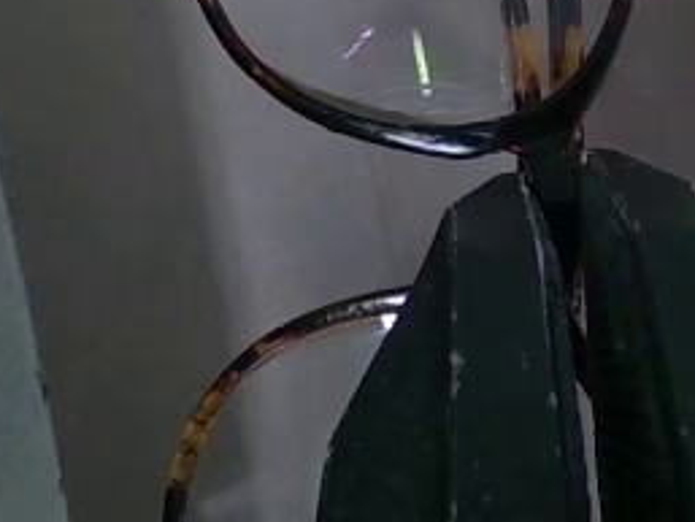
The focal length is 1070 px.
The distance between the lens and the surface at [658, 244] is 3.0in.
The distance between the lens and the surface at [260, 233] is 6.0in.
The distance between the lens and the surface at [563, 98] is 4.1in.
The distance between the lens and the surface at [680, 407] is 2.6in.
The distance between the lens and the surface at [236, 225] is 6.0in.
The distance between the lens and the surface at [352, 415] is 2.8in.
